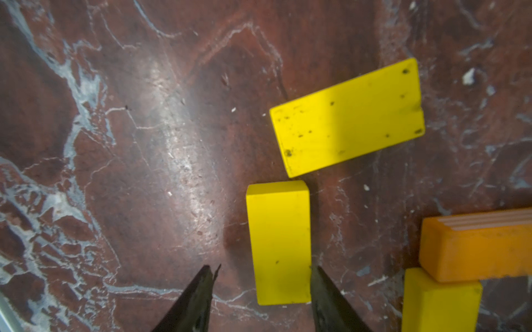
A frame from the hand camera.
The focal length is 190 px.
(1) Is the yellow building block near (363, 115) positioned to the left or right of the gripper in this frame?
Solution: right
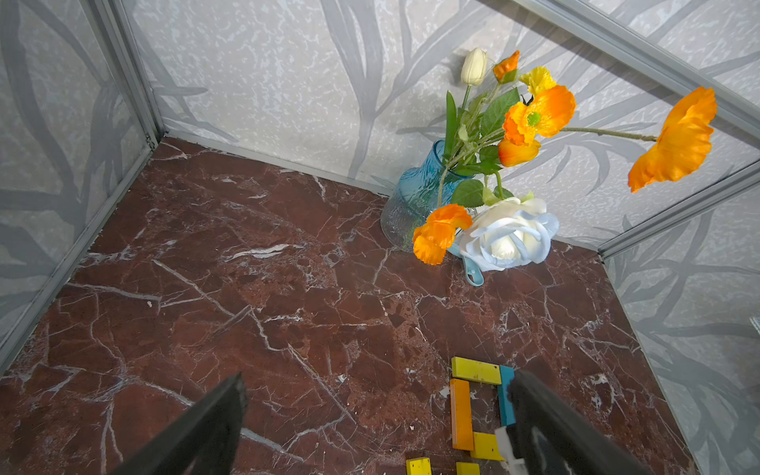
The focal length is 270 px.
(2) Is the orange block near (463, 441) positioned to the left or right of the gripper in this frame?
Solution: right
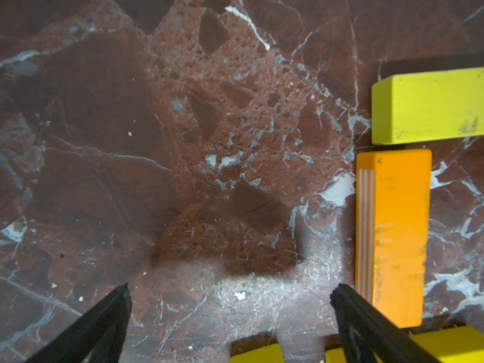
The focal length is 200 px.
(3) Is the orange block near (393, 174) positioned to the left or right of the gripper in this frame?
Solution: right
